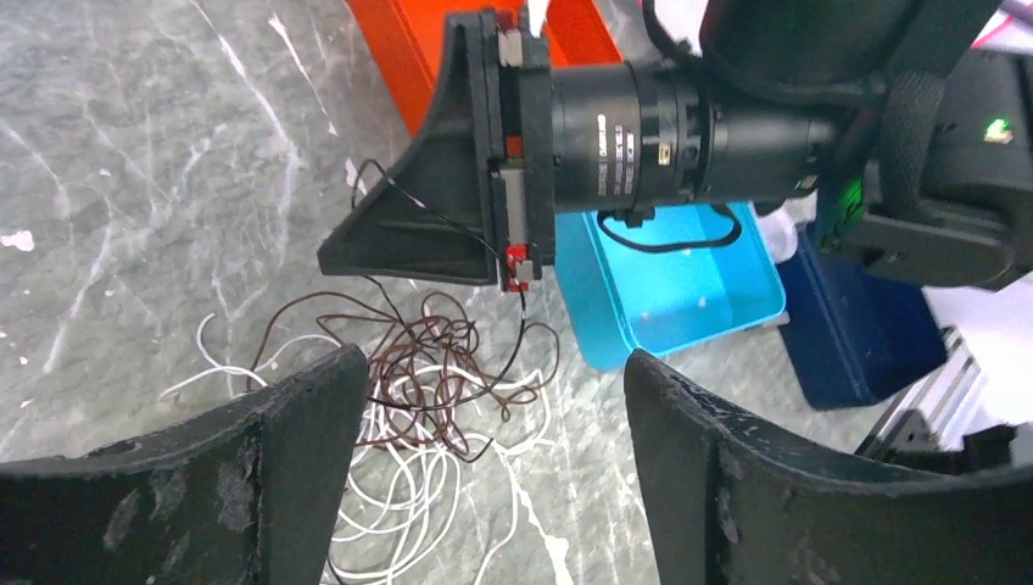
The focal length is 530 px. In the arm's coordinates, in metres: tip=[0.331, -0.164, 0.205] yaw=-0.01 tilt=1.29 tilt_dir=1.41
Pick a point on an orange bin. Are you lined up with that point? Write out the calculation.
Orange bin: at (400, 23)
Spot straight below the gripper: (356, 428)
Error right in the picture ≈ -0.013 m (measured in the arm's xy plane; from this camera angle, the point appears right of the landing spot)
Error up in the picture ≈ 0.254 m
Picture right, in the arm's axes = (cos(yaw), sin(yaw)) = (cos(-0.01), sin(-0.01)) = (1.000, -0.010)
Picture up, in the arm's axes = (-sin(yaw), cos(yaw)) = (0.010, 1.000)
Move = error right × picture right + error up × picture up = -0.013 × (1.000, -0.010) + 0.254 × (0.010, 1.000) = (-0.010, 0.254) m
Goal = tip + move = (0.331, -0.164) + (-0.010, 0.254) = (0.321, 0.090) m
Length of the move = √((-0.010)² + 0.254²) = 0.254 m
Lined up (within 0.02 m)? 0.254 ≥ 0.02, so no
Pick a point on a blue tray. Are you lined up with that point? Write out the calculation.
Blue tray: at (651, 301)
Spot straight below the gripper: (356, 428)
Error right in the picture ≈ 0.235 m
Error up in the picture ≈ 0.120 m
Picture right, in the arm's axes = (cos(yaw), sin(yaw)) = (cos(-0.01), sin(-0.01)) = (1.000, -0.010)
Picture up, in the arm's axes = (-sin(yaw), cos(yaw)) = (0.010, 1.000)
Move = error right × picture right + error up × picture up = 0.235 × (1.000, -0.010) + 0.120 × (0.010, 1.000) = (0.236, 0.118) m
Goal = tip + move = (0.331, -0.164) + (0.236, 0.118) = (0.567, -0.046) m
Length of the move = √(0.236² + 0.118²) = 0.264 m
Lined up (within 0.02 m)? 0.264 ≥ 0.02, so no
